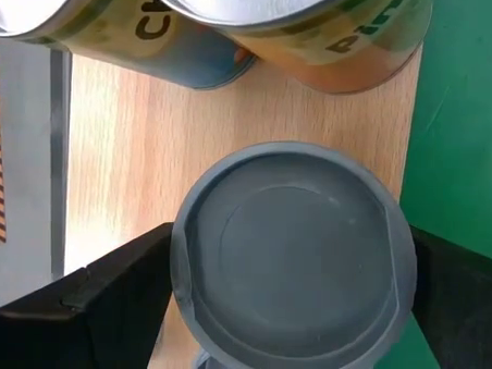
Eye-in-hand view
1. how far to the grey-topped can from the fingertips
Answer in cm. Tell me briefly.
Distance from the fingertips to the grey-topped can: 1.3 centimeters.
